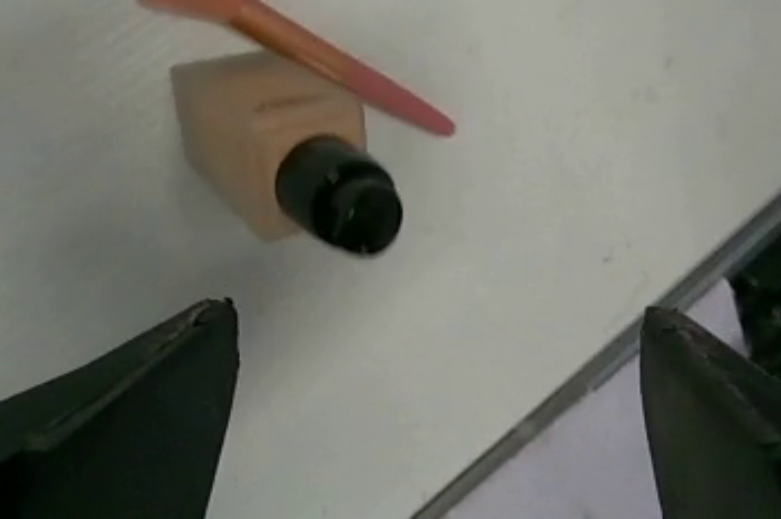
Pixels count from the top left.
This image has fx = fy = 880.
For a person standing where the camera is and facing the same way, which hand, right or left, is farther from the tan bottle at pixel (265, 126)?

right

In pixel coordinates where y counts downward from the top row, which of the tan bottle at pixel (265, 126) or the coral-pink stick at pixel (287, 36) has the smaller y value?

the coral-pink stick

